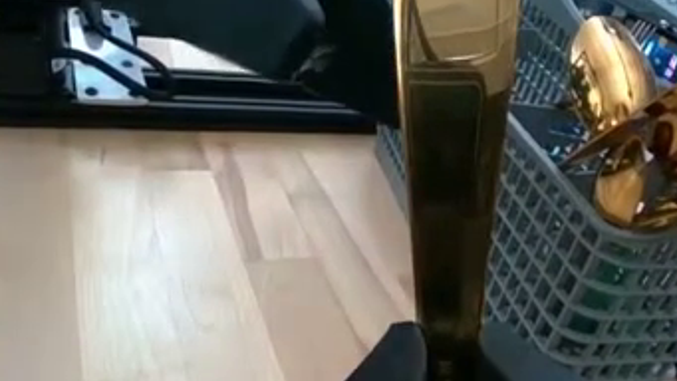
### Which of the two, pixel (582, 211) or the spot at (453, 112), is further from the camera?
pixel (582, 211)

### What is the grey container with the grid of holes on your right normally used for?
It is normally used for holding and sorting small items.

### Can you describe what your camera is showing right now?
A shiny gold utensil stands upright near the dark gripper tips, with a grey lattice basket of gold cutlery on the right, a light wooden surface below and black equipment behind.

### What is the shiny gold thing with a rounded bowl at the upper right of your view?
It is a spoon.

### How far does pixel (511, 332) lie from the point of view of this shot, in mm?
96

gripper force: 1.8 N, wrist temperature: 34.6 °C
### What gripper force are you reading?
My gripper force reading is 1.8 N.

